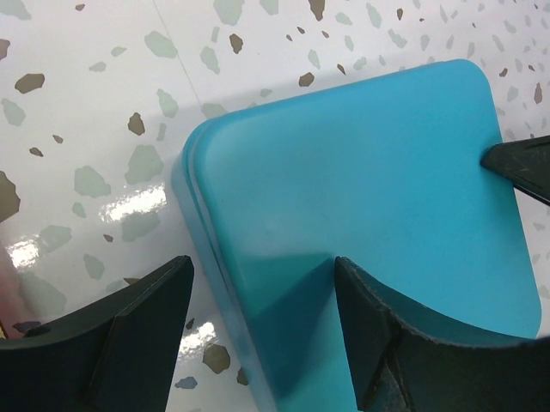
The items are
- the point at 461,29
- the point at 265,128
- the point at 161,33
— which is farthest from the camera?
the point at 461,29

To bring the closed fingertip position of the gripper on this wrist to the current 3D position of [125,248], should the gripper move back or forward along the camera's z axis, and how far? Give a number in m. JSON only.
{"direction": "forward", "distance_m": 0.031}

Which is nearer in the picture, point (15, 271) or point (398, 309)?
point (398, 309)

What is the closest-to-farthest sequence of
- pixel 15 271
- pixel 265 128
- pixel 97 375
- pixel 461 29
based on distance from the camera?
pixel 97 375 → pixel 265 128 → pixel 15 271 → pixel 461 29

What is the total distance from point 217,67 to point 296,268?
13.8 centimetres

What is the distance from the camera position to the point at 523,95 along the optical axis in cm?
32.6

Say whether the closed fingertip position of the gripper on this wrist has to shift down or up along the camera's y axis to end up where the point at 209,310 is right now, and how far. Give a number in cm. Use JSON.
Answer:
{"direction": "down", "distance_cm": 3.5}

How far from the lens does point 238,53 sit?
21.1cm

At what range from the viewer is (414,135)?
0.553 feet

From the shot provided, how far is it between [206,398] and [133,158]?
143 millimetres

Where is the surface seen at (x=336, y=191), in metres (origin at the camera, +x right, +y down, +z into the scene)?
(0.025, -0.007, 0.148)

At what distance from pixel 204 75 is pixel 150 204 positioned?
0.278 feet

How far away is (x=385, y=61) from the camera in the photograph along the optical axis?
10.18 inches

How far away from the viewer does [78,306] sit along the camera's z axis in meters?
0.169

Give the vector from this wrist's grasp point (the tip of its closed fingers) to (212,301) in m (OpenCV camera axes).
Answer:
(-0.031, 0.030, 0.047)

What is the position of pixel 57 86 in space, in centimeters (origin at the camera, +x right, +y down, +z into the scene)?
(-11.6, -6.3, 17.1)

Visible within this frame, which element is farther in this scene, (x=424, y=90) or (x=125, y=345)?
(x=424, y=90)

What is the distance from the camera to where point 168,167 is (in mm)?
190

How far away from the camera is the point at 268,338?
135 millimetres

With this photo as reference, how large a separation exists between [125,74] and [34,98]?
0.046m

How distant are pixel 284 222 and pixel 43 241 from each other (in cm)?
12.3

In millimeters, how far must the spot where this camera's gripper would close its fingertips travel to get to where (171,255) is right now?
67

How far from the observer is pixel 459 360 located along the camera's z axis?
0.049m

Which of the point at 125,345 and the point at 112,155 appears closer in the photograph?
the point at 125,345

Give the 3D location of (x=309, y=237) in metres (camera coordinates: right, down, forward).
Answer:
(0.012, 0.012, 0.142)

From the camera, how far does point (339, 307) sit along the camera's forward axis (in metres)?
0.139

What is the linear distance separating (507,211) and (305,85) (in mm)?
151
